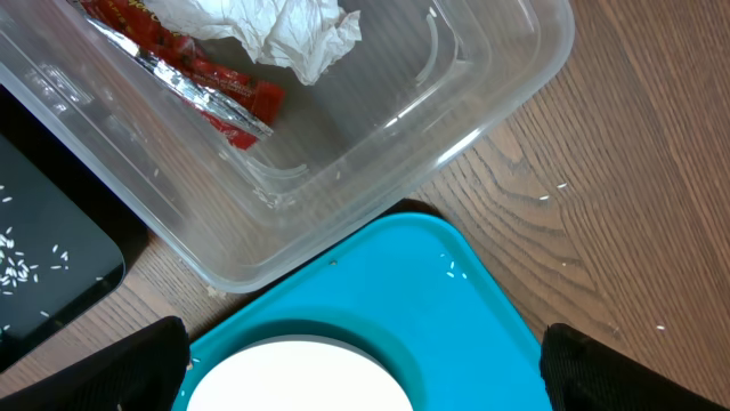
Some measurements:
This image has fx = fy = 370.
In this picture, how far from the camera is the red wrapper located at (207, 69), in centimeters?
21cm.
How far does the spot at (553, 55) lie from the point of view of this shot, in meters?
0.14m.
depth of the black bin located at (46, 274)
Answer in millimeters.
274mm.
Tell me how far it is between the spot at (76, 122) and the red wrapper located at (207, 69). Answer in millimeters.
77mm.
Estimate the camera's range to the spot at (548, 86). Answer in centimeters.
25cm.
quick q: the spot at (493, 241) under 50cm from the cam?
Yep.
